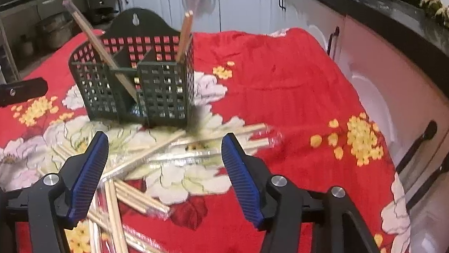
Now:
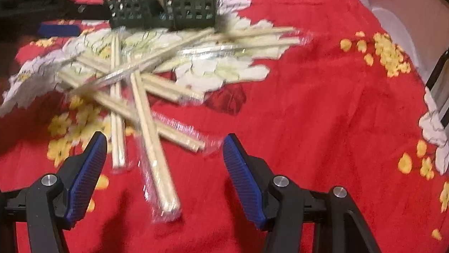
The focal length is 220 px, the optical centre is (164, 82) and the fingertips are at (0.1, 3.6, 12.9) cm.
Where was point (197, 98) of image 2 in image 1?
[163, 211]
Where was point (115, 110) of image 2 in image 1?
[92, 218]
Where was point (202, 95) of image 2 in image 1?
[167, 208]
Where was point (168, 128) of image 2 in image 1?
[135, 239]
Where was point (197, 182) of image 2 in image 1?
out of view
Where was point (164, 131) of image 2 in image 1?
[131, 241]
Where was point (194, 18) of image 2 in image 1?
[167, 116]
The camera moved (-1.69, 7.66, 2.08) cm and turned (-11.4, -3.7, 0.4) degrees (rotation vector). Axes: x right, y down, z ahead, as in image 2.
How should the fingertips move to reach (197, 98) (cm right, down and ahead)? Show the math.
Same point in image 1: (163, 211)
Lens distortion: too large to triangulate
Estimated depth ~ 19.9 cm
Right of the camera = (x - centre x) * depth / focal length = (197 - 164) * 19.9 / 220 = 3.0 cm
Down from the camera = (y - centre y) * depth / focal length = (98 - 82) * 19.9 / 220 = 1.4 cm
From the fingertips = (right, down, depth) - fingertips = (3.0, 1.4, 19.9) - (0.1, 3.6, 12.9) = (2.9, -2.2, 7.0) cm
Between the fingers? no
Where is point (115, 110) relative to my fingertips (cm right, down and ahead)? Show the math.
Same point in image 1: (92, 218)
Lens distortion: too large to triangulate
Estimated depth ~ 19.4 cm
Right of the camera ~ -4.5 cm
Down from the camera ~ 2.5 cm
From the fingertips = (right, down, depth) - fingertips = (-4.5, 2.5, 19.4) - (0.1, 3.6, 12.9) = (-4.6, -1.1, 6.5) cm
Between the fingers? no
